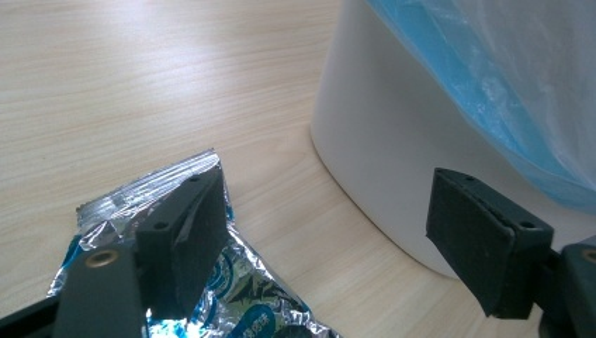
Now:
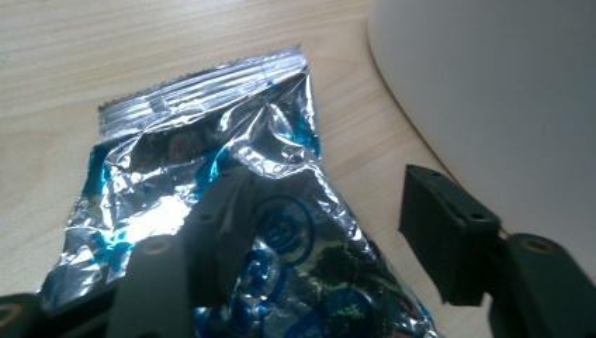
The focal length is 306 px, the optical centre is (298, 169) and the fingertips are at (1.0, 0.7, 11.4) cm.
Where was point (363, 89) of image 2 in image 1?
[309, 170]
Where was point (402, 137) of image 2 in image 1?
[338, 200]
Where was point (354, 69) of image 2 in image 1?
[304, 157]
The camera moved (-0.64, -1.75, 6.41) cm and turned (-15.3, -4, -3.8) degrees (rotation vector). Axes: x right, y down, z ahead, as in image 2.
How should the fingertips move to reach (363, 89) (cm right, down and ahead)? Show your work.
In image 1: (309, 170)
Lens distortion: small
With the camera's turn undone = (309, 170) rotated by (15.3, 4, 3.8) degrees = (334, 88)
Shift in x = 334 - 363 = -29 px
Pixels from centre = 334 - 298 = 36 px
Depth = (focal length * move right - pixels from centre * move ahead) / shift = (306 * (-0.64) - 36 * 6.41) / (-29) = (-195.84 - 230.76) / (-29) = -426.6 / (-29) = 14.7 cm
Right of the camera = (x - centre x) * depth / focal length = (363 - 298) * 14.7 / 306 = 3.1 cm
Down from the camera = (y - centre y) * depth / focal length = (89 - 169) * 14.7 / 306 = -3.8 cm
Offset = (right, down, depth) - fingertips = (3.1, -3.8, 14.7) - (1.0, 0.7, 11.4) = (2.1, -4.5, 3.3) cm
Between the fingers? no
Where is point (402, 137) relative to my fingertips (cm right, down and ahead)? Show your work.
In image 1: (338, 200)
Lens distortion: small
With the camera's turn undone = (338, 200) rotated by (15.3, 4, 3.8) degrees = (361, 121)
Shift in x = 361 - 402 = -41 px
Pixels from centre = 361 - 298 = 63 px
Depth = (focal length * move right - pixels from centre * move ahead) / shift = (306 * (-0.64) - 63 * 6.41) / (-41) = (-195.84 - 403.83) / (-41) = -599.67 / (-41) = 14.6 cm
Right of the camera = (x - centre x) * depth / focal length = (402 - 298) * 14.6 / 306 = 5.0 cm
Down from the camera = (y - centre y) * depth / focal length = (137 - 169) * 14.6 / 306 = -1.5 cm
Offset = (right, down, depth) - fingertips = (5.0, -1.5, 14.6) - (1.0, 0.7, 11.4) = (4.0, -2.2, 3.2) cm
Between the fingers? no
